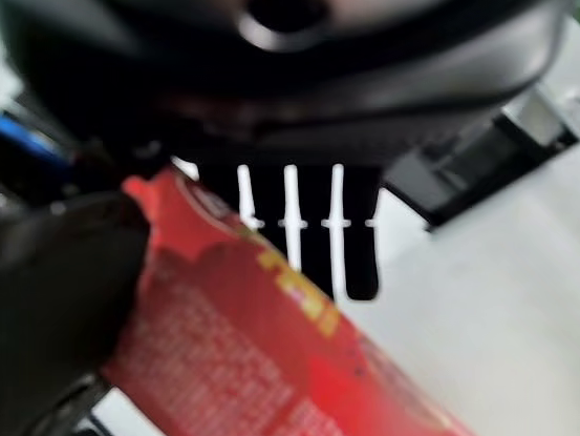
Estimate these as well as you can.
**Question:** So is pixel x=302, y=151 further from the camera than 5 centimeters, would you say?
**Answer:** yes

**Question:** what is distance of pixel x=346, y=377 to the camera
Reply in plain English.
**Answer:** The distance from the camera to pixel x=346, y=377 is 7.0 centimeters.

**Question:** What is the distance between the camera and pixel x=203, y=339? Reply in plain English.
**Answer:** Seen from the camera, pixel x=203, y=339 lies at a depth of 7.3 centimeters.

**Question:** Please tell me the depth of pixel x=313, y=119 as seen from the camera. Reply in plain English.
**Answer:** Pixel x=313, y=119 lies at roughly 5.8 centimeters from the camera.

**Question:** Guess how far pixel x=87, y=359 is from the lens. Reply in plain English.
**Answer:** The distance between the lens and pixel x=87, y=359 is 6.4 centimeters.

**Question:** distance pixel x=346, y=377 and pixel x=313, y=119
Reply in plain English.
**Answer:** Pixel x=346, y=377 and pixel x=313, y=119 are 5.6 centimeters apart.

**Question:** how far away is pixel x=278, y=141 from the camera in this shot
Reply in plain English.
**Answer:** The distance between the lens and pixel x=278, y=141 is 6.4 centimeters.

